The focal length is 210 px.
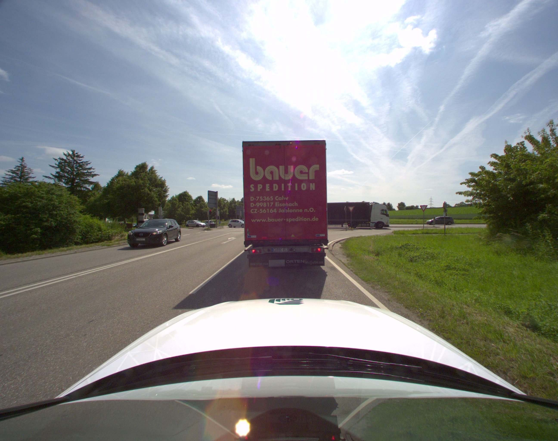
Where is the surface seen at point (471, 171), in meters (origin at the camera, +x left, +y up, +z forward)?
(-10.20, 2.54, 11.26)

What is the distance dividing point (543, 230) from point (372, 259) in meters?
6.92

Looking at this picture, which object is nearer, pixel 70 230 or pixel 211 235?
pixel 70 230

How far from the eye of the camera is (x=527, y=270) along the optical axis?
5.92 metres

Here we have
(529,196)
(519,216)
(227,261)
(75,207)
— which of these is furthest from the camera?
(75,207)

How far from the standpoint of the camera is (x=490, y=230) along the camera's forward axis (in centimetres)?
1105

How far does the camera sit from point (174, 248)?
1171cm

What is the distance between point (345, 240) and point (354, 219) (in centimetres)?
1815

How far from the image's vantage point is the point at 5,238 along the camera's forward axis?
1216cm

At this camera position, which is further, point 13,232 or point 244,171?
point 13,232

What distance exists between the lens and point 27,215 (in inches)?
515

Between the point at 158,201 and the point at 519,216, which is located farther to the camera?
the point at 158,201

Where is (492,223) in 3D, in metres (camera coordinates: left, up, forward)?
(-11.20, -0.23, 11.14)

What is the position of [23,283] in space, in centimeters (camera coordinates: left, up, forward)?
(644, -159, 519)

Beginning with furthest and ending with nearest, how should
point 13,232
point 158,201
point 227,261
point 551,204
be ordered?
point 158,201 → point 13,232 → point 551,204 → point 227,261

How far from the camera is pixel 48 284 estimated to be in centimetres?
511

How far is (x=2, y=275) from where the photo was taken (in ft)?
19.9

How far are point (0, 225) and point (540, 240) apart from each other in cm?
2524

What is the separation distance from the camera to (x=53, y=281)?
540 centimetres

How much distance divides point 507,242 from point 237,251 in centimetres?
1166

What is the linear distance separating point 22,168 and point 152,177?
40553 mm

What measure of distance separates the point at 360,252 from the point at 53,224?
60.9ft

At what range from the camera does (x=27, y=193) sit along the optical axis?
1337 cm
